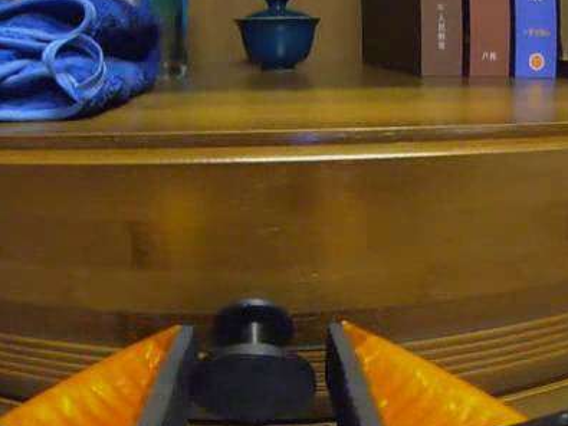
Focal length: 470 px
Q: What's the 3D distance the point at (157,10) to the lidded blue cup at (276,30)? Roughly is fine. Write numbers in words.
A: Ten centimetres.
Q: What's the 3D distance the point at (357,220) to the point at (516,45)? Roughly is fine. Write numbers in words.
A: Twenty-six centimetres.
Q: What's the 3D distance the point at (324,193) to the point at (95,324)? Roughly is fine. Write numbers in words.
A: Ten centimetres.
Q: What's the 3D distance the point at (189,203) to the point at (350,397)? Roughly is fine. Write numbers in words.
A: Eight centimetres.
